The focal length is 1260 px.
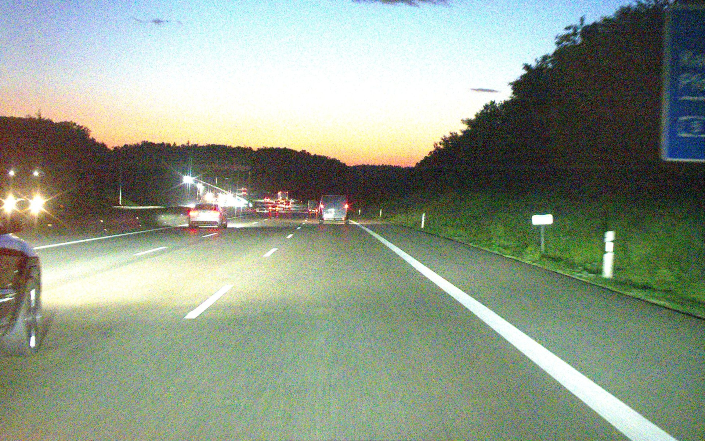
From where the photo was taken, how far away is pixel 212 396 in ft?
32.1

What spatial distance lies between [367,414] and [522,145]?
63.5 m

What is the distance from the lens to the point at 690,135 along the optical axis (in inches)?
953

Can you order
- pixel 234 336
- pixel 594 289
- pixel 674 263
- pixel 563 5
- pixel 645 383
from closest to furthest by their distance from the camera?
1. pixel 645 383
2. pixel 234 336
3. pixel 594 289
4. pixel 563 5
5. pixel 674 263

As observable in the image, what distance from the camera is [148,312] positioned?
16808mm

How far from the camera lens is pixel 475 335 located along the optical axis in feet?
47.8

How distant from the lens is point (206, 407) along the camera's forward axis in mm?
9273

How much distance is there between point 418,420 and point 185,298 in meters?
10.8

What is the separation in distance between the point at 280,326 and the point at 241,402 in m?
5.71

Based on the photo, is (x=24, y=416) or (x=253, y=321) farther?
(x=253, y=321)

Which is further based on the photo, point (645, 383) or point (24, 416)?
point (645, 383)

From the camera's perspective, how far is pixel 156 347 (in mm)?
12915

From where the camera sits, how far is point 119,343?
13169 millimetres

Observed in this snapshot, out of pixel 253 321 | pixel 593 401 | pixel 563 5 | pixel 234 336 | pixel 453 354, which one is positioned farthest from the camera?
pixel 563 5

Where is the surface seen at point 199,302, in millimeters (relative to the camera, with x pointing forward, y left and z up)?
(18399, 2207, -1249)

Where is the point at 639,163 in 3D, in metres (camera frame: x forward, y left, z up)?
(43.39, -9.98, 1.80)

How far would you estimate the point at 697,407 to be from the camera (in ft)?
31.6

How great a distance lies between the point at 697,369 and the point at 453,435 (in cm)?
448

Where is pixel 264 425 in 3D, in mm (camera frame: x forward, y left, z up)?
(8618, 585, -1422)

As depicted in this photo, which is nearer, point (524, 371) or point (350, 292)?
point (524, 371)

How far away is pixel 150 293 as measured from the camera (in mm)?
20013

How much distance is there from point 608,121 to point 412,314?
3066 cm

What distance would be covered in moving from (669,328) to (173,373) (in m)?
7.32
